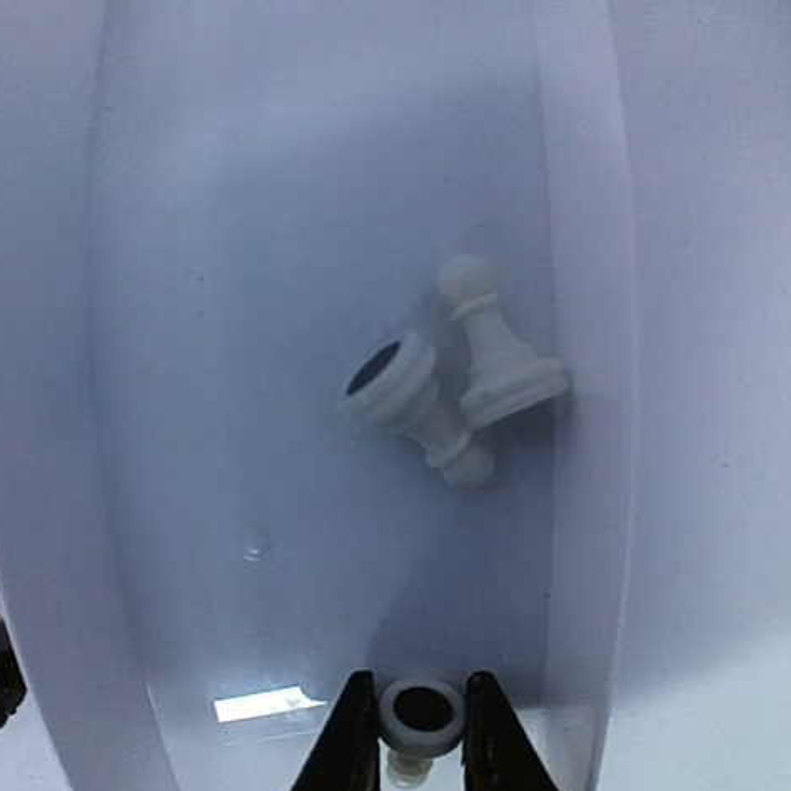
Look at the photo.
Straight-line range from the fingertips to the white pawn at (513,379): 60 mm.
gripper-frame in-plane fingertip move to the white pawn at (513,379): Right: 12 mm, up: 58 mm.
